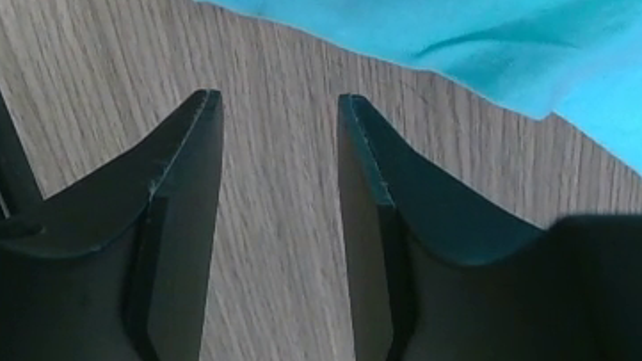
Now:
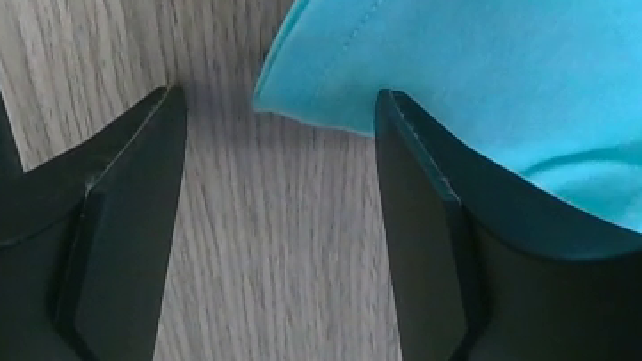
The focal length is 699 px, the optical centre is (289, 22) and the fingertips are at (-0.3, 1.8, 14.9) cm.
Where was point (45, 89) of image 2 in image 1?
[18, 42]
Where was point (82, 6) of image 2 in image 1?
out of view
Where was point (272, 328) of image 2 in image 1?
[232, 232]
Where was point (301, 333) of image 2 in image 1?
[256, 233]
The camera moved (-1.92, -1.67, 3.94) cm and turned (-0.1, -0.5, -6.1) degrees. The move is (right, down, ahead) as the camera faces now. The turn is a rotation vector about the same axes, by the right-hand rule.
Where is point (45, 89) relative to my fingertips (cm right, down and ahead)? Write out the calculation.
In image 1: (18, 42)
Lens distortion: small
Corrected for the turn = (18, 42) rotated by (0.1, 0.5, 6.1) degrees = (24, 12)
Parallax in y = 12 - 89 = -77 px
Pixels from centre = 12 - 22 = -10 px
Depth = (focal length * move down - pixels from centre * move ahead) / parallax = (699 * (-1.67) - (-10) * 3.94) / (-77) = (-1167.33 - (-39.4)) / (-77) = -1127.93 / (-77) = 14.6 cm
Right of the camera = (x - centre x) * depth / focal length = (45 - 289) * 14.6 / 699 = -5.1 cm
Down from the camera = (y - centre y) * depth / focal length = (89 - 22) * 14.6 / 699 = 1.4 cm
Offset = (right, down, depth) - fingertips = (-5.1, 1.4, 14.6) - (-0.3, 1.8, 14.9) = (-4.8, -0.4, -0.3) cm
Between the fingers? maybe
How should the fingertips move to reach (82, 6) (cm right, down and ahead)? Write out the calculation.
In image 1: out of view, so can't triangulate
Depth ~ 14.0 cm
Right of the camera = (x - centre x) * depth / focal length = (82 - 289) * 14.0 / 699 = -4.1 cm
Down from the camera = (y - centre y) * depth / focal length = (6 - 22) * 14.0 / 699 = -0.3 cm
Offset = (right, down, depth) - fingertips = (-4.1, -0.3, 14.0) - (-0.3, 1.8, 14.9) = (-3.8, -2.1, -0.9) cm
Between the fingers? no
